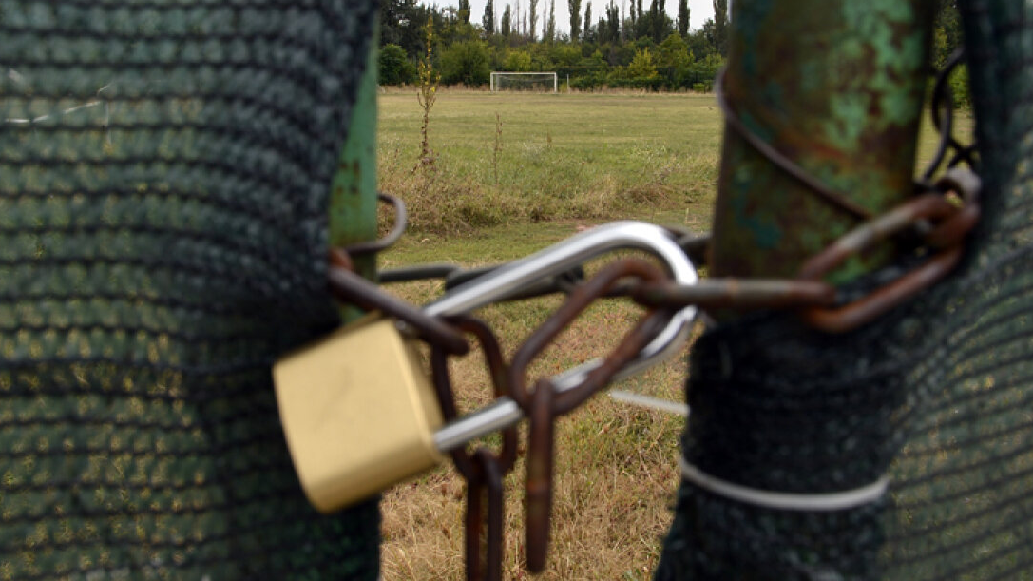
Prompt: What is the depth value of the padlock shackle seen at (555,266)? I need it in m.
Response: around 0.382 m

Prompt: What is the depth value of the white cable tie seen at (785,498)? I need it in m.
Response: around 0.408 m

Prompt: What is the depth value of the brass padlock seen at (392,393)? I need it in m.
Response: around 0.376 m

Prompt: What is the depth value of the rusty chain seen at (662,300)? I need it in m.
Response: around 0.368 m

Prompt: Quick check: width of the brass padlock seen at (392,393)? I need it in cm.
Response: around 4.1 cm

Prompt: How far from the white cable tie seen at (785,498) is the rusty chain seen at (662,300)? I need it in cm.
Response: around 7.8 cm

